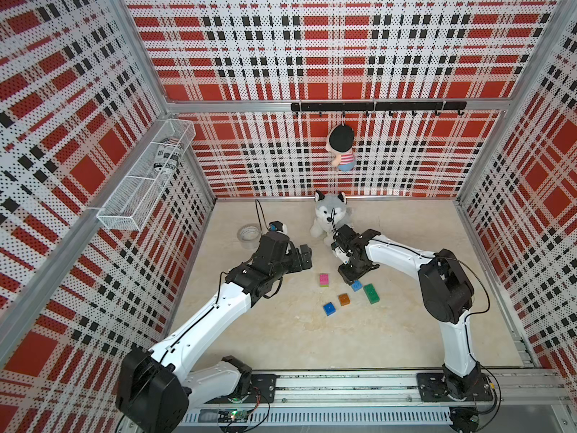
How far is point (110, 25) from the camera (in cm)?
70.5
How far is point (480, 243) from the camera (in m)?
1.140
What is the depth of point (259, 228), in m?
1.095
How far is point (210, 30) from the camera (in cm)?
75.7
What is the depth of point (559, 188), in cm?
75.5
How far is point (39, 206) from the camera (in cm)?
52.6
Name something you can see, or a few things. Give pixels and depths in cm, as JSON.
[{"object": "green long lego brick", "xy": [370, 292], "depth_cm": 93.0}, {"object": "orange square lego brick", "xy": [343, 299], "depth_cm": 91.2}, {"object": "pink green lego stack", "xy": [324, 280], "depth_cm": 94.1}, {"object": "patterned can in basket", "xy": [169, 152], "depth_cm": 78.8}, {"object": "white wire basket shelf", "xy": [128, 206], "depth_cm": 69.6}, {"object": "black hook rail", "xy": [389, 107], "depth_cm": 89.8}]
